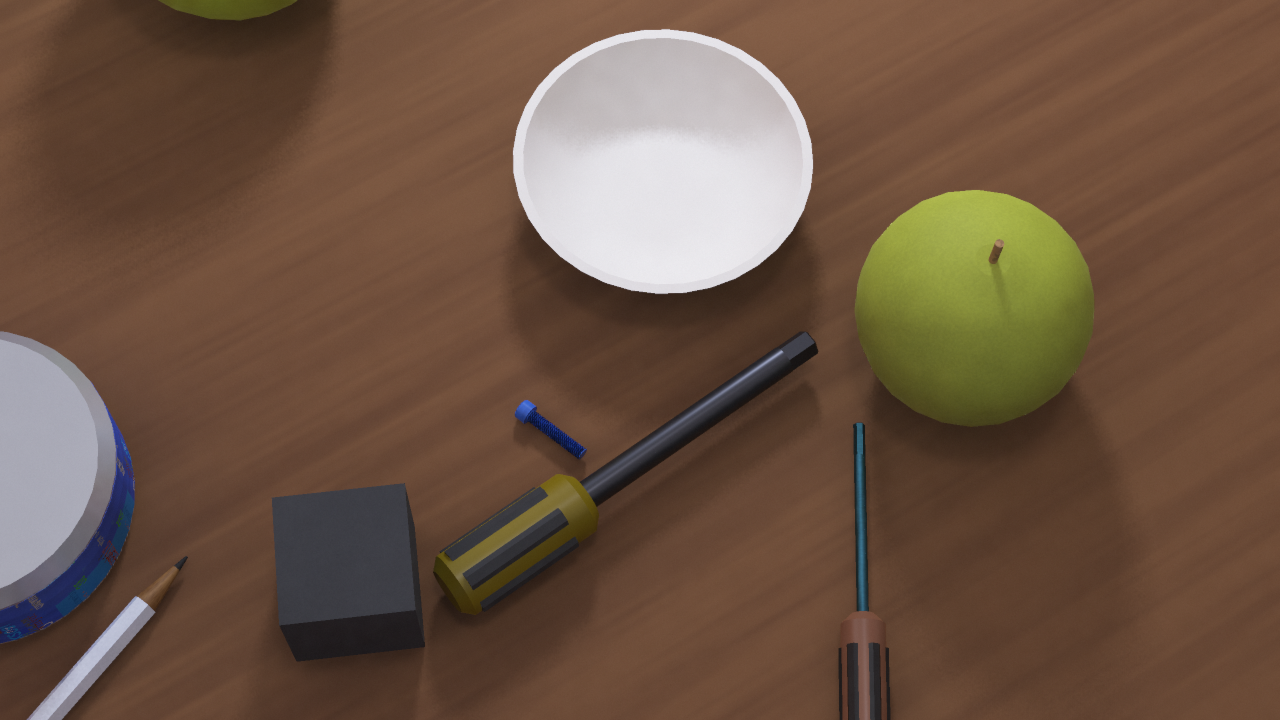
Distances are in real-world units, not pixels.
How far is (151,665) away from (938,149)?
0.934 ft

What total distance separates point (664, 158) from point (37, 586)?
0.227m

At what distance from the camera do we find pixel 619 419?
0.621m

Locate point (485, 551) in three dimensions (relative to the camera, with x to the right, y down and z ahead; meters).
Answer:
(-0.043, 0.053, 0.583)

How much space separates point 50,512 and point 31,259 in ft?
0.336

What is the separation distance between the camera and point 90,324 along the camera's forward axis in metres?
0.630

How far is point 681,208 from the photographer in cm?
64.5

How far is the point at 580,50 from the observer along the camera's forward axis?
64.4 centimetres

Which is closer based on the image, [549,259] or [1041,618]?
[1041,618]

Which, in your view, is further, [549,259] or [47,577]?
[549,259]

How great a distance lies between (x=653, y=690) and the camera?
1.933 feet

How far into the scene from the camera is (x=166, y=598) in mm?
597

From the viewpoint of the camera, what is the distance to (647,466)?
1.975ft

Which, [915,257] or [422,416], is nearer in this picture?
[915,257]

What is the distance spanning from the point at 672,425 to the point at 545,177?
0.090 metres

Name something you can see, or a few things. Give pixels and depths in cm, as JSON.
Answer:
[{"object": "bolt", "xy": [548, 428], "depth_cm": 61.5}, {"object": "bowl", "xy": [663, 161], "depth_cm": 65.1}]

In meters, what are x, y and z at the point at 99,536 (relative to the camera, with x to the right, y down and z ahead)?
(-0.148, 0.048, 0.576)

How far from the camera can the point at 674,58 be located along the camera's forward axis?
25.62 inches
